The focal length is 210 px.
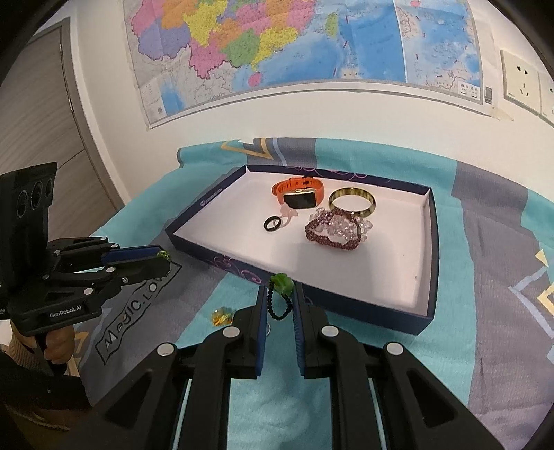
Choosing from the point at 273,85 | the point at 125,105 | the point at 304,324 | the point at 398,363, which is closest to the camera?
the point at 398,363

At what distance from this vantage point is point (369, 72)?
231 mm

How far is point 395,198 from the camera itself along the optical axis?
0.249 m

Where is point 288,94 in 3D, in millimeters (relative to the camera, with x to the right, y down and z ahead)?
(20, -268, 326)

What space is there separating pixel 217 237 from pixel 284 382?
189 millimetres

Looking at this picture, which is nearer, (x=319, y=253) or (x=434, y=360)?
(x=434, y=360)

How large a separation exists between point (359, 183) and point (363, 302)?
0.619 ft

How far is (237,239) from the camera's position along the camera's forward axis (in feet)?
0.831

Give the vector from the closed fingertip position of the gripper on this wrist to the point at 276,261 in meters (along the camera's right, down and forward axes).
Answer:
(-0.003, -0.014, 0.087)

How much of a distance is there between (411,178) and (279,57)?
314mm

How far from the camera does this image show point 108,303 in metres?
0.210

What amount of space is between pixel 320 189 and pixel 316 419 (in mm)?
248

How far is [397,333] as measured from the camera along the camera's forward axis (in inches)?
5.34

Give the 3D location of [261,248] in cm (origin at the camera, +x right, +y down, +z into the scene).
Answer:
(-1.8, 0.9, 23.5)

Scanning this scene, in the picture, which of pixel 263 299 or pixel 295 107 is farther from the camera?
pixel 295 107

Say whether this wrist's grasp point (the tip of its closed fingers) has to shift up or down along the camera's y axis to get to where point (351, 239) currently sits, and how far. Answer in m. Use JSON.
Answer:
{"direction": "up", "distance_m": 0.037}

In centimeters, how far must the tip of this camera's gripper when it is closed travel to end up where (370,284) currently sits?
9.4

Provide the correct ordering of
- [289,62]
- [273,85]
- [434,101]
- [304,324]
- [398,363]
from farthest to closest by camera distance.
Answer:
[273,85]
[289,62]
[434,101]
[304,324]
[398,363]

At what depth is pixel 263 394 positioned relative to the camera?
124 millimetres

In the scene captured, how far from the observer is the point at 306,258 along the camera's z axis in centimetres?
21.2

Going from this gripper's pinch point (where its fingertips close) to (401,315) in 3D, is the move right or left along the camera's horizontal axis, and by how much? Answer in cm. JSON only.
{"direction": "right", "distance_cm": 8.3}

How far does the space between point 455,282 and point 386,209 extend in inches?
5.07

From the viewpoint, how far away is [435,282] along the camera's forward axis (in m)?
0.129

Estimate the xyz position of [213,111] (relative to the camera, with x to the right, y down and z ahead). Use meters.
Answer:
(-0.157, -0.310, 0.432)

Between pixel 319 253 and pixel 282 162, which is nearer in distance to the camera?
pixel 319 253

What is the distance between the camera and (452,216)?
206 millimetres

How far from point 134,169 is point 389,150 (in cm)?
112.3
